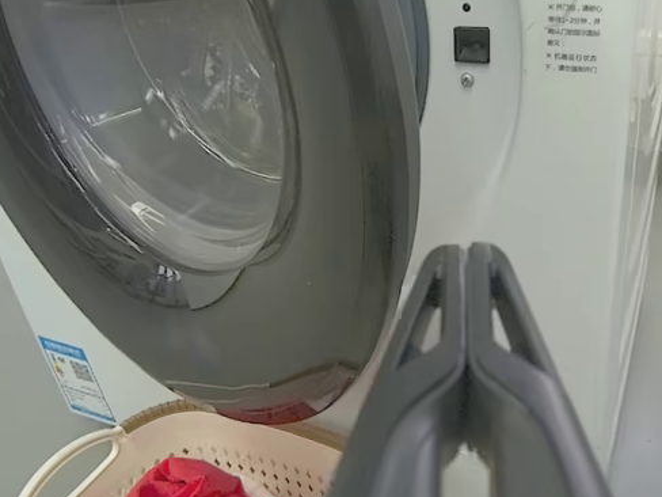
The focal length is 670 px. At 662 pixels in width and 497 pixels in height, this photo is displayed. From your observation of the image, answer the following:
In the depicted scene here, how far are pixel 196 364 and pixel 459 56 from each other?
0.276m

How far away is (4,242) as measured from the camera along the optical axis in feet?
2.279

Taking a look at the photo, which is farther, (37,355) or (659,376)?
(37,355)

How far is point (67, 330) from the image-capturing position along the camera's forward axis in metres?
0.727

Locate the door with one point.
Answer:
(358, 117)

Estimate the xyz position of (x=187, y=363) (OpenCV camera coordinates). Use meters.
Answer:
(-0.098, 0.077, 0.502)

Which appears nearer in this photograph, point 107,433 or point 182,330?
point 182,330

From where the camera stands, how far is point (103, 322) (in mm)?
566

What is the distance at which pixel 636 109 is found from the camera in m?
0.352

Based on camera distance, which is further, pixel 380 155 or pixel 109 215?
pixel 109 215

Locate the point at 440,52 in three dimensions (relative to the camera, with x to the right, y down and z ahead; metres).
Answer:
(0.063, -0.117, 0.388)

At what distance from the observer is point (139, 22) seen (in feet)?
1.702

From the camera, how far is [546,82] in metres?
0.347

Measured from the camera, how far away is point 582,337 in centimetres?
42.6

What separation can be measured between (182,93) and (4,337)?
24.13 inches

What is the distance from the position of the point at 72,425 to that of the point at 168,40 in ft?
1.661

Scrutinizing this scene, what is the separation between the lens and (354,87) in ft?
0.849

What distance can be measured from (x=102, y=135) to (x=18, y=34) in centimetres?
9.7
